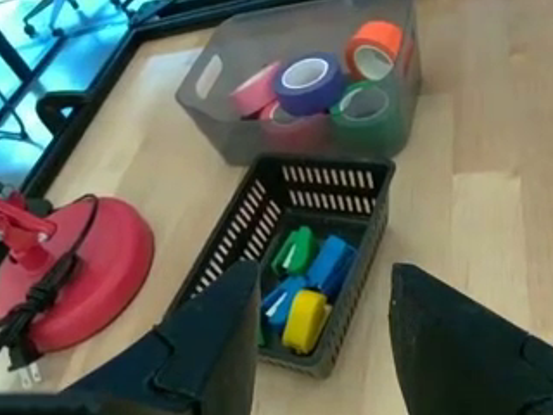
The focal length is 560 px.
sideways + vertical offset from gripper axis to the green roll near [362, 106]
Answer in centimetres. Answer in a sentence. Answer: The sideways and vertical offset from the gripper's axis to the green roll near [362, 106] is 6.8 centimetres to the right and 4.2 centimetres down.
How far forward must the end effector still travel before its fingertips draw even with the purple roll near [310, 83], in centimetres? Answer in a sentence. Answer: The gripper's remaining advance to be level with the purple roll near [310, 83] is 38.8 centimetres.
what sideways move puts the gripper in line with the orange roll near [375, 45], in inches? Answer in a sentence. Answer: The side offset from the fingertips to the orange roll near [375, 45] works out to 3.1 inches to the right.
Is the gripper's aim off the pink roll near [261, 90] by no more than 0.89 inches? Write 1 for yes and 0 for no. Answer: 0
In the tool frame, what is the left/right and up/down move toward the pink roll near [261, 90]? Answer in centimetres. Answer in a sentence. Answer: The sideways and vertical offset from the gripper's axis to the pink roll near [261, 90] is 1.9 centimetres to the left and 3.8 centimetres down.
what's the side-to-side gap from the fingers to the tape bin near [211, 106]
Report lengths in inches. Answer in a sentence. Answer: The lateral move that lines the hand up with the tape bin near [211, 106] is 2.6 inches to the left.
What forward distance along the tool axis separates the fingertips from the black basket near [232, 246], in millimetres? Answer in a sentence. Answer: The approach depth from the fingertips to the black basket near [232, 246] is about 267 millimetres.
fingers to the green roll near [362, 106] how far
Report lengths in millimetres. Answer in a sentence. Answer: The gap from the gripper tips to the green roll near [362, 106] is around 387 millimetres.
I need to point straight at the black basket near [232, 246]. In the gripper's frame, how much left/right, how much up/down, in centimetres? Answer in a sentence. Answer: The in-plane displacement from the gripper axis to the black basket near [232, 246] amounts to 3.8 centimetres to the left and 12.1 centimetres down.
